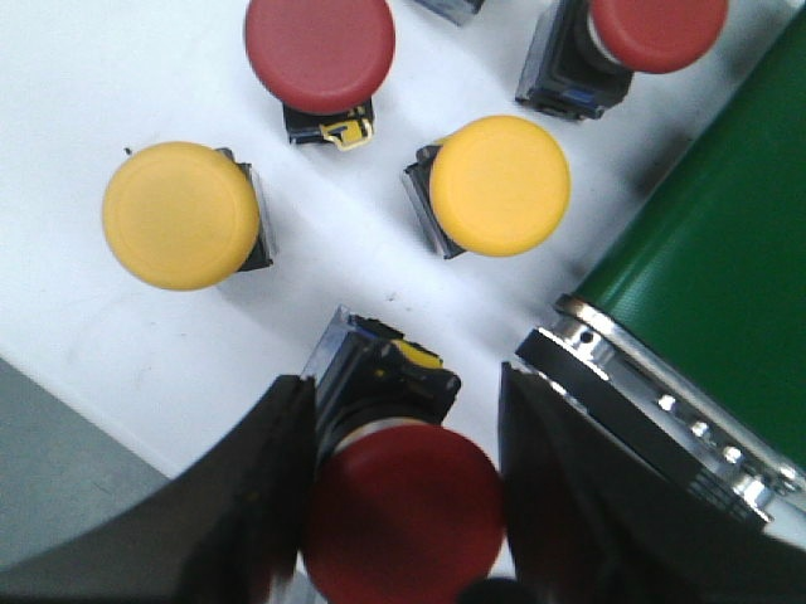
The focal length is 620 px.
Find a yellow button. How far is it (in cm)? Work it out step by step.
Position in the image: (180, 204)
Edge pixels: (103, 216), (258, 216)
Span in pixels = 258 - 103 = 155 px
Actual span: about 3.8 cm
Distance from the camera = focal length * actual span / span in pixels = 620 * 3.8 / 155 = 15.2 cm
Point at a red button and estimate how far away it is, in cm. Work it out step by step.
Position in the image: (320, 55)
Edge pixels: (248, 57), (392, 57)
Span in pixels = 392 - 248 = 144 px
Actual span: about 3.7 cm
Distance from the camera = focal length * actual span / span in pixels = 620 * 3.7 / 144 = 15.9 cm
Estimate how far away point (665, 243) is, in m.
0.178
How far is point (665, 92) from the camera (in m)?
0.245
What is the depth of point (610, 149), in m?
0.245
